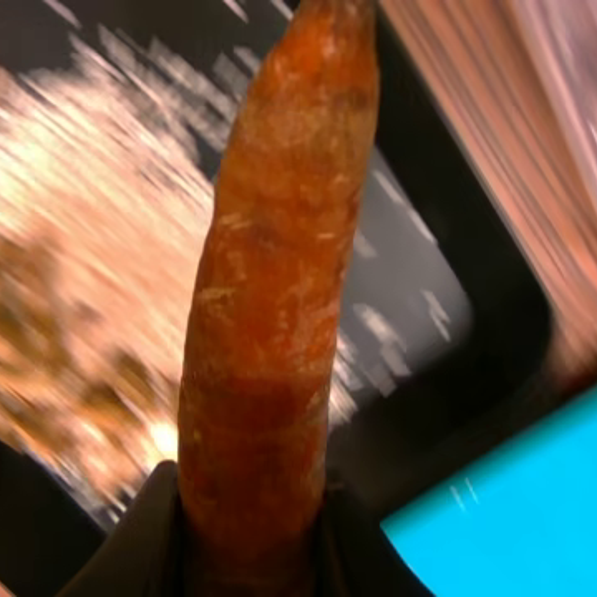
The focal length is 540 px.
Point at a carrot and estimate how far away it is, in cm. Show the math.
Position in the image: (264, 320)
Edges: (195, 285), (338, 305)
Apparent span = sqrt((338 - 195)**2 + (305 - 285)**2) = 144 px
Actual span ~ 2.0 cm
Depth = focal length * actual span / apparent span = 540 * 2.0 / 144 = 7.5 cm
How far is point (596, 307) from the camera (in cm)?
19.4
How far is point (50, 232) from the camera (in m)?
0.17
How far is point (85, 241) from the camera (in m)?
0.18
